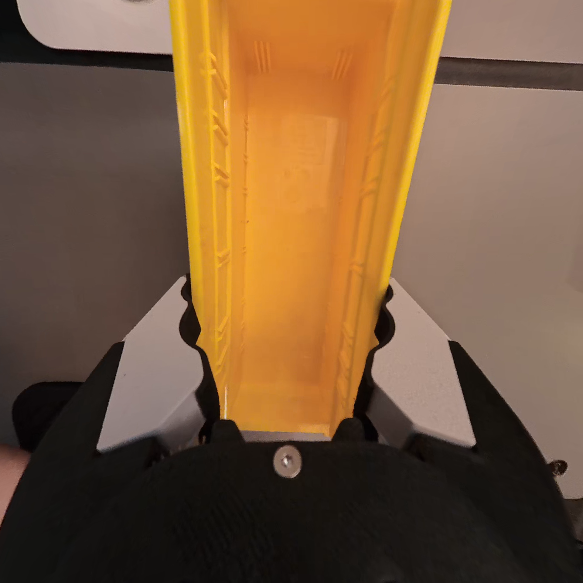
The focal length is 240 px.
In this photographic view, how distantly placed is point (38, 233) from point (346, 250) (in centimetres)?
35.6

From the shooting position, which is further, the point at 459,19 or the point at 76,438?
the point at 459,19

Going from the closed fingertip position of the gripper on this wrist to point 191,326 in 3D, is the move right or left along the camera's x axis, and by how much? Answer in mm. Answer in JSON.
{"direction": "left", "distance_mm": 40}

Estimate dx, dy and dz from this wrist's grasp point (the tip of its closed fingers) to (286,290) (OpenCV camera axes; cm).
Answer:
(-0.3, 1.2, 6.2)

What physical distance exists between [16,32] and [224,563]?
44.5 centimetres

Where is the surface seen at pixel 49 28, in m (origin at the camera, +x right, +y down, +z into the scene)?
(-0.236, -0.256, 0.238)

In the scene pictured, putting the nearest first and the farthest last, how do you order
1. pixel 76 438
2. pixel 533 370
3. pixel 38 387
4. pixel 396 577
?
pixel 396 577 < pixel 76 438 < pixel 38 387 < pixel 533 370

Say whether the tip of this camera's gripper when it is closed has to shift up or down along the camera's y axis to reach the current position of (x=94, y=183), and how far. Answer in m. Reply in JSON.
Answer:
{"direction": "up", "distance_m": 0.109}

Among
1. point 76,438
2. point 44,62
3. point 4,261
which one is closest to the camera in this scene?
point 76,438

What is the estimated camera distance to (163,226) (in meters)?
0.290

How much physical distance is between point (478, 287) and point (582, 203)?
0.150 meters

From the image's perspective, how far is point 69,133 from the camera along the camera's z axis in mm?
264

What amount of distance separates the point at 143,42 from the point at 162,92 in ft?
0.139

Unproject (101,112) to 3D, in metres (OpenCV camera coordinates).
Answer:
(-0.201, -0.190, 0.260)

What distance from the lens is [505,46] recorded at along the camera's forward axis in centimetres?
25.5

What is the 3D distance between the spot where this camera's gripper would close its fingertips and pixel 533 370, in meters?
0.418

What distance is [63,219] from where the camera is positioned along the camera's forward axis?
28.5 centimetres

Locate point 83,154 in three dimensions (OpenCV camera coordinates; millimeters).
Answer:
(-229, -151, 269)

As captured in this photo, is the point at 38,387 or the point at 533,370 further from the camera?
the point at 533,370

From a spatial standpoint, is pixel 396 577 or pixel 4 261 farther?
pixel 4 261

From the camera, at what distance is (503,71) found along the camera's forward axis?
10.26 inches

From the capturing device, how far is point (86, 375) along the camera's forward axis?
33.4 cm

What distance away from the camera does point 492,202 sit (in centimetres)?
29.3

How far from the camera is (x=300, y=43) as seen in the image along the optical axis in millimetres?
150

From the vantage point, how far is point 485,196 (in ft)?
0.954

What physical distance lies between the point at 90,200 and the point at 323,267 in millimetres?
280

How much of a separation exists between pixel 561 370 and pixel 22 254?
72.9cm
